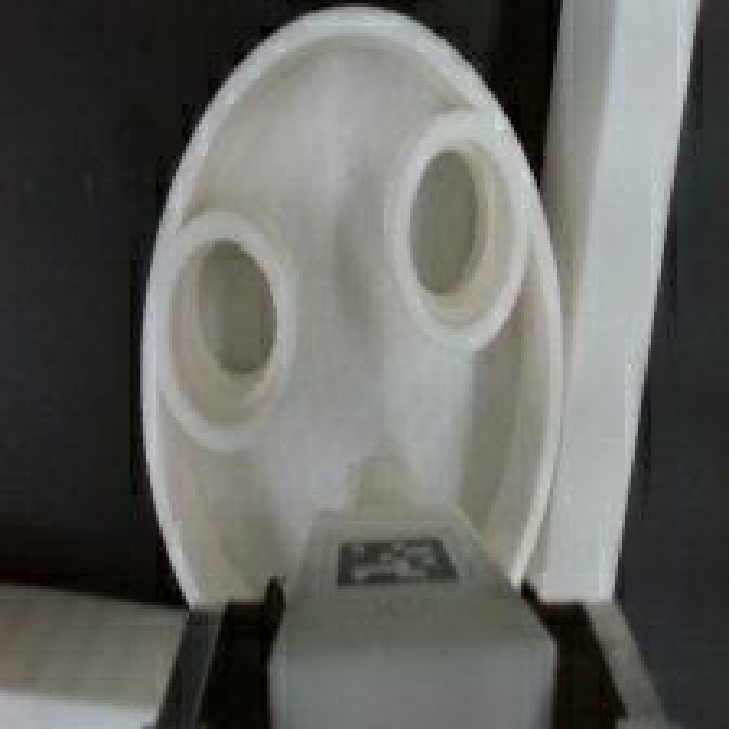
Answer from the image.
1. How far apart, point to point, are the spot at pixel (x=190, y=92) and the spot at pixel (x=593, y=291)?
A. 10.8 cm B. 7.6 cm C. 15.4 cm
A. 10.8 cm
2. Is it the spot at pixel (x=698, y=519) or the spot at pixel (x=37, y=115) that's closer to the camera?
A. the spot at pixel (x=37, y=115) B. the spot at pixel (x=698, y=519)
A. the spot at pixel (x=37, y=115)
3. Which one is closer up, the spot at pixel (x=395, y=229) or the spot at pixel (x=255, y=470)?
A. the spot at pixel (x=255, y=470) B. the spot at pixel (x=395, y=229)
B. the spot at pixel (x=395, y=229)
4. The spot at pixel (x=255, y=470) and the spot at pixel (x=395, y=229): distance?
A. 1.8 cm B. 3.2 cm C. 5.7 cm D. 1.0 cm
C. 5.7 cm
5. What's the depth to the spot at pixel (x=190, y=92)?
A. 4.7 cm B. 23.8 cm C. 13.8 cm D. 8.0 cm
C. 13.8 cm
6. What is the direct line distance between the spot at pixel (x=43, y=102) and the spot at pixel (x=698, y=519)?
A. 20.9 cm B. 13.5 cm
A. 20.9 cm
